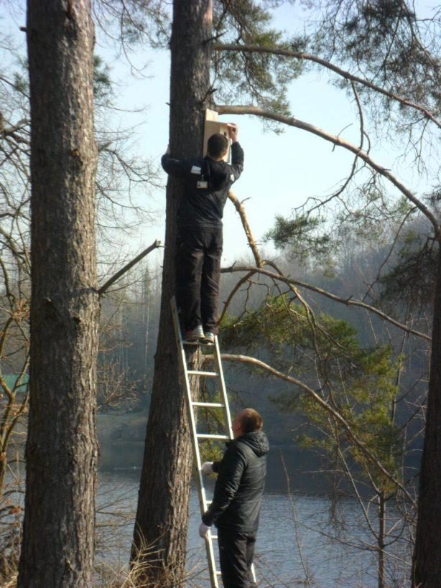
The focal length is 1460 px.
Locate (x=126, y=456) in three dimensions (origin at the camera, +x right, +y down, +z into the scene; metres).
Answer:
(-3.45, 5.98, 53.78)

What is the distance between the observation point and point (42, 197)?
7.45 meters

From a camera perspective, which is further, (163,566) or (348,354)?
(348,354)

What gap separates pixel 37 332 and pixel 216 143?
108 inches

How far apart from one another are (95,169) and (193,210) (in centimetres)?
179

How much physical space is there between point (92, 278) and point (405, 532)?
24588 mm

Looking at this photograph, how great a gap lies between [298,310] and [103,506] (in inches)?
126

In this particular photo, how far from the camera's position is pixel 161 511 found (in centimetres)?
953

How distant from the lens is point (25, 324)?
15.4 metres

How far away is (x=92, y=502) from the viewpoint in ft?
24.2

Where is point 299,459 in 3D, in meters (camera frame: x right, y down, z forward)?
(2.98, 6.20, 54.81)

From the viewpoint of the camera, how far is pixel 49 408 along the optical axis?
720 centimetres

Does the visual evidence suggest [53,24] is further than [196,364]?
No

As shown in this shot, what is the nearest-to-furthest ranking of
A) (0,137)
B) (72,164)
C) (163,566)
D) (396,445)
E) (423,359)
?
(72,164), (163,566), (0,137), (396,445), (423,359)

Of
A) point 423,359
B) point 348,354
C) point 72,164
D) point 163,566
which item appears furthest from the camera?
point 423,359

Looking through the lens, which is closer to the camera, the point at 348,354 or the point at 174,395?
the point at 174,395

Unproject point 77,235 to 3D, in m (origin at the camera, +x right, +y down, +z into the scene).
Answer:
(-0.73, -0.30, 7.46)

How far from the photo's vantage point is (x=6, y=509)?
14.2m

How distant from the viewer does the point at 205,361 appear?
12180mm

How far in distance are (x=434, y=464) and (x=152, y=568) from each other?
1.99m

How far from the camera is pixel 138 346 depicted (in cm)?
5787

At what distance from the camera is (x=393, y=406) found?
27891mm

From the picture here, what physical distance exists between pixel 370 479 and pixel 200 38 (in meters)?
7.99
